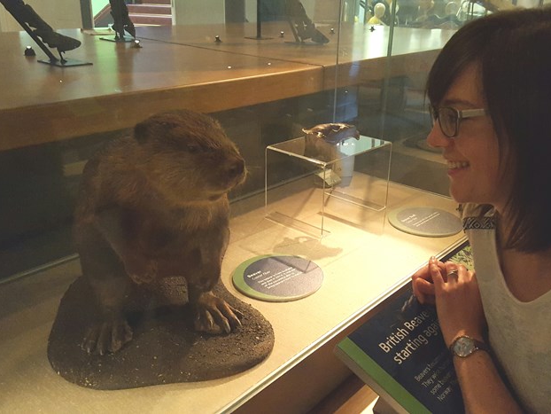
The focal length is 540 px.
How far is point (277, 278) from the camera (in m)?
1.496
